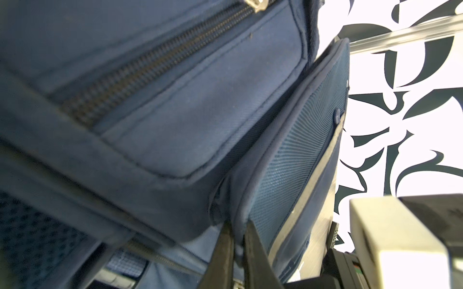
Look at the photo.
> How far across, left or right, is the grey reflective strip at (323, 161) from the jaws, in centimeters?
right by 9.6 centimeters
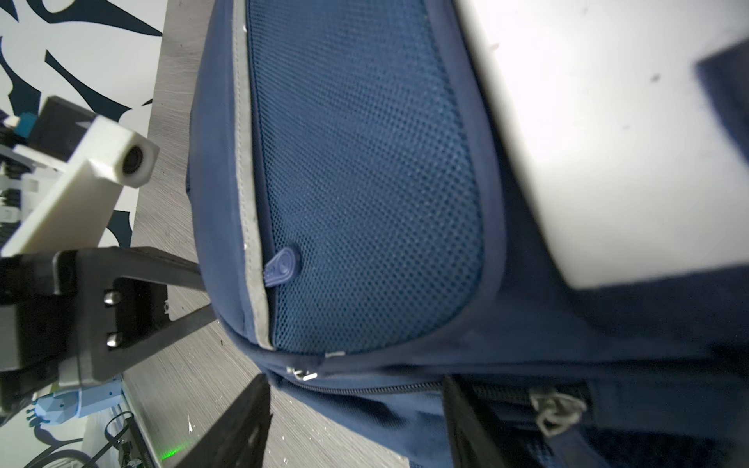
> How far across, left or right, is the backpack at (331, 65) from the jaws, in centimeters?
left by 1.2 centimeters
